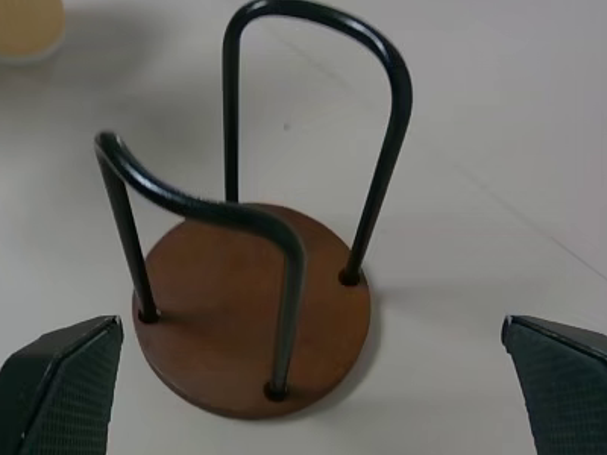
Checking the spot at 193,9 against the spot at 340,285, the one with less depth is the spot at 340,285.
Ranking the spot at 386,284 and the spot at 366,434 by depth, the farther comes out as the spot at 386,284.
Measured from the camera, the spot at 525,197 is 0.314 m away.
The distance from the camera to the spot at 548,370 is 0.092 m.
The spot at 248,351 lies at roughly 0.245 m from the camera.
